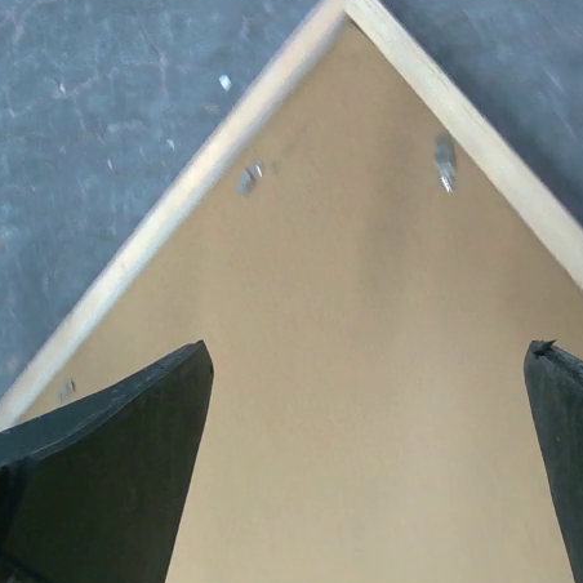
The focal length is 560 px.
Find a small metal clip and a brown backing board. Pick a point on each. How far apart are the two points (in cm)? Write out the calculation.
Small metal clip: pixel (445, 147), depth: about 26.4 cm
Brown backing board: pixel (365, 286), depth: about 28.9 cm
Offset in the image plane: about 7.6 cm
Depth offset = 28.9 - 26.4 = 2.5 cm
Total distance = sqrt(offset in the image plane^2 + depth offset^2) = sqrt(7.6^2 + 2.5^2) = 8.0 cm
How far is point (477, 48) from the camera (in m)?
0.26
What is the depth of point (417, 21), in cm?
27.5
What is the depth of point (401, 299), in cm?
27.9
